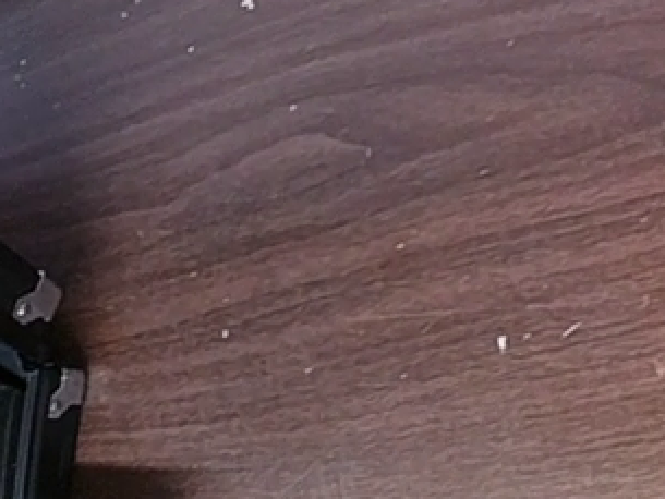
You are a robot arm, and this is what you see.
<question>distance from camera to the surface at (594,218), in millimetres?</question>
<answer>233 mm.</answer>
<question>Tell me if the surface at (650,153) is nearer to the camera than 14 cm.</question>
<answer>No.</answer>
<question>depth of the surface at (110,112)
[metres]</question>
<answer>0.322 m.</answer>
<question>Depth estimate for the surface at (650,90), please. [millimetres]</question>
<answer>229 mm.</answer>
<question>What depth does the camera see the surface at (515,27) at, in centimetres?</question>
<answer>25.0 cm.</answer>
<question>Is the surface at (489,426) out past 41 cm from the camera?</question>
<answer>No.</answer>
